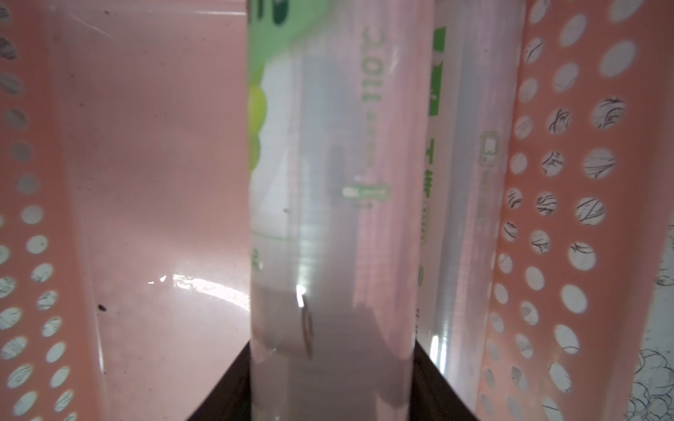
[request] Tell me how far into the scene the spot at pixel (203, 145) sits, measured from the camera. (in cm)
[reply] 13.8
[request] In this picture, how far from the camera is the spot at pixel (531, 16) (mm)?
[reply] 94
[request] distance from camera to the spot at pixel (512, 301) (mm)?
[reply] 104
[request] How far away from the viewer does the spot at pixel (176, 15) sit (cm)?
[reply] 12.6
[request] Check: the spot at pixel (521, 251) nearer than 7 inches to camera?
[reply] Yes
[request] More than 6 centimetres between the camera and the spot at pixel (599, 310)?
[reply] Yes
